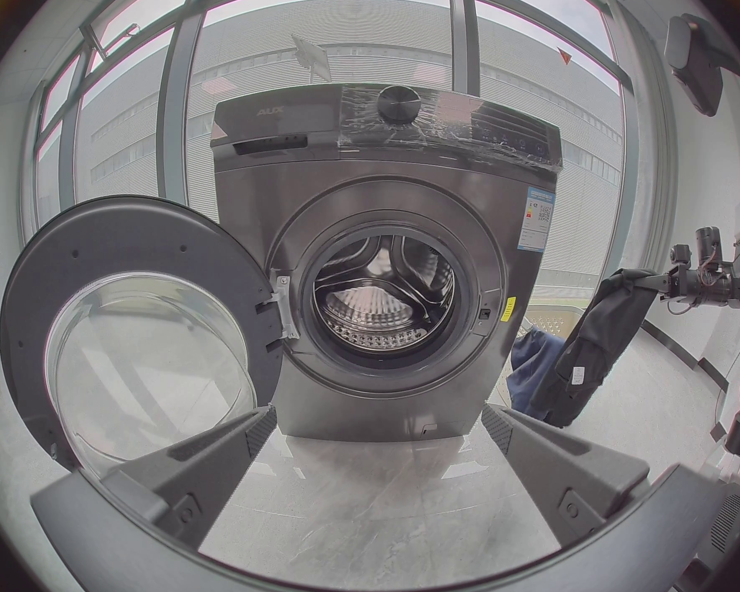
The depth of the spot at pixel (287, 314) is 40.0 cm.
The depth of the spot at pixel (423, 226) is 33.2 cm.
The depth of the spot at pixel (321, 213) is 32.2 cm.
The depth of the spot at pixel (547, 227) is 31.6 cm.
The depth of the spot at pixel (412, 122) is 25.2 cm.
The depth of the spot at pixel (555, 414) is 53.2 cm.
